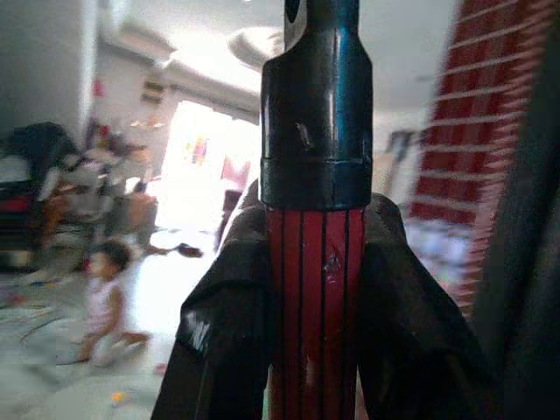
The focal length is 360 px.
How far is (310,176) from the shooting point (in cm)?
6.4

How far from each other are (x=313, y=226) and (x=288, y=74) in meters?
0.028

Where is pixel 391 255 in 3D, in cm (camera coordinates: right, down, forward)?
(2.0, 0.9, 6.6)

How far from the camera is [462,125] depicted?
2.120 ft

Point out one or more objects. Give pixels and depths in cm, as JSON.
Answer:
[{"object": "red handle", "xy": [315, 297], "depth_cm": 6.7}]

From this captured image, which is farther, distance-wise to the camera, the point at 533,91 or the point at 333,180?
the point at 533,91

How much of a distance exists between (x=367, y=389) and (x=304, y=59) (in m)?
0.060

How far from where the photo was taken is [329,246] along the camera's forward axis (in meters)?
0.065

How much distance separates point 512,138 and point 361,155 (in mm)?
638

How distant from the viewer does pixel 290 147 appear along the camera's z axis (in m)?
0.064

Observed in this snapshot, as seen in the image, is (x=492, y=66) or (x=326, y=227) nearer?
(x=326, y=227)

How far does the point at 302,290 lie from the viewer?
6.7cm

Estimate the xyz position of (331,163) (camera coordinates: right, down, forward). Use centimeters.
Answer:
(0.8, -0.8, 6.3)

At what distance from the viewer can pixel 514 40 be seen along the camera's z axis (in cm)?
60.1

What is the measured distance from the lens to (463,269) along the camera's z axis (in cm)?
58.7

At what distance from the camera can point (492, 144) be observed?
600 millimetres

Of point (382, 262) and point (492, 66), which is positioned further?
point (492, 66)
